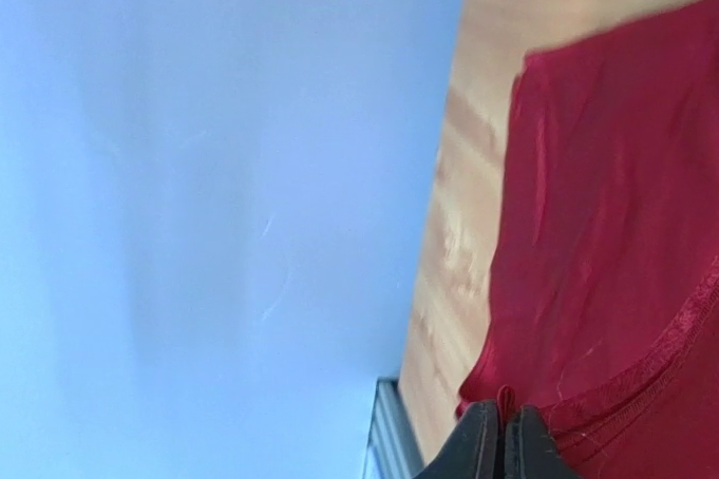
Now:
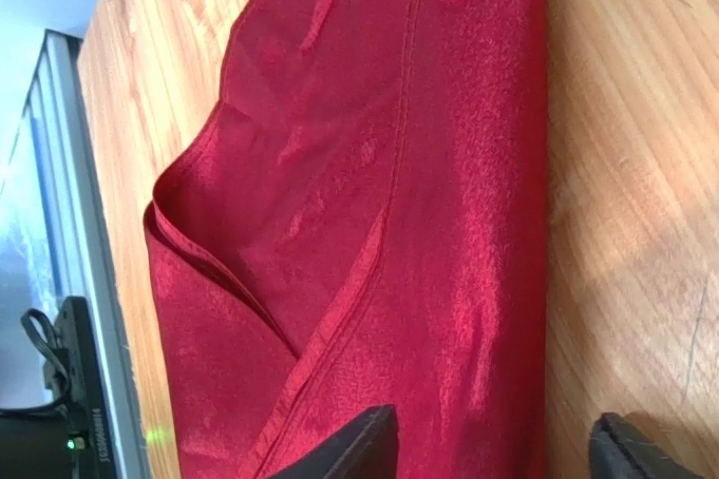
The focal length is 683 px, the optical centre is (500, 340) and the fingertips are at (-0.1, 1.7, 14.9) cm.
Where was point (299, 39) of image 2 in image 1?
[530, 244]
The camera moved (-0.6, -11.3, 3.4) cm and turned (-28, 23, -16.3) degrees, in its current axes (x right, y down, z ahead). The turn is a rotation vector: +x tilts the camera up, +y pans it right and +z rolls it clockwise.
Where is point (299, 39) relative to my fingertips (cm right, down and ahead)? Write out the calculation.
In image 1: (530, 244)
Lens distortion: small
With the camera's turn undone = (530, 244) rotated by (28, -23, 16.3) degrees = (310, -206)
Shift in y = -206 − 39 = -245 px
Pixels from centre = -206 − 340 = -546 px
Depth = (focal length × move down − pixels from centre × move ahead) / shift = (683 × (-11.3) − (-546) × 3.4) / (-245) = (-7717.9 − (-1856.4)) / (-245) = -5861.5 / (-245) = 23.9 cm
Right of the camera = (x − centre x) × depth / focal length = (299 − 500) × 23.9 / 683 = -7.0 cm
Down from the camera = (y − centre y) × depth / focal length = (39 − 340) × 23.9 / 683 = -10.5 cm
Offset = (right, down, depth) − fingertips = (-7.0, -10.5, 23.9) − (-0.1, 1.7, 14.9) = (-6.9, -12.2, 9.0) cm
Between the fingers? no
